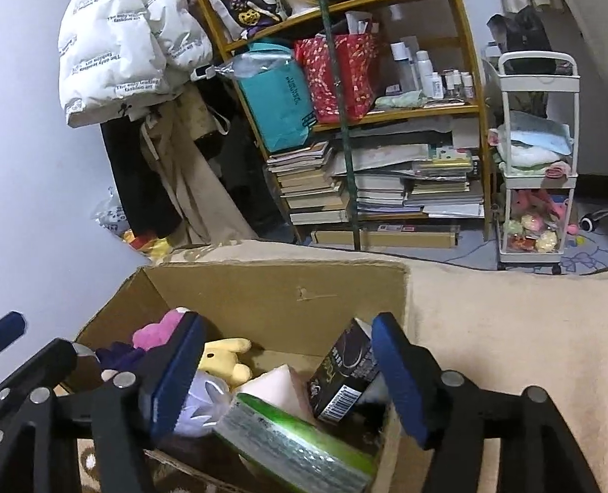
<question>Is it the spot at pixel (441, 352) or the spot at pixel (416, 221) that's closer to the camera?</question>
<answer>The spot at pixel (441, 352)</answer>
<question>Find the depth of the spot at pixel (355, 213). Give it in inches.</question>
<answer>Around 35.9 inches</answer>
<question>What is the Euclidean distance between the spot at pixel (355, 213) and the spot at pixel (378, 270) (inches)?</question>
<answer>Around 29.0 inches</answer>
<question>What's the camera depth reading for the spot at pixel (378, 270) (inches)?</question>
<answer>Around 7.5 inches</answer>
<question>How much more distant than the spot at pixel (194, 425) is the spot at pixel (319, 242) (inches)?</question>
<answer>Around 39.4 inches</answer>
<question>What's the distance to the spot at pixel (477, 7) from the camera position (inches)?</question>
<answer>Around 25.3 inches</answer>
